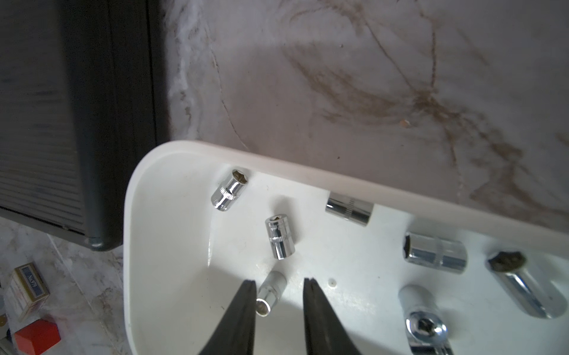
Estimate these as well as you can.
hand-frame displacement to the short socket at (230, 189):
Left 3.8 cm, up 1.4 cm, forward 6.5 cm.
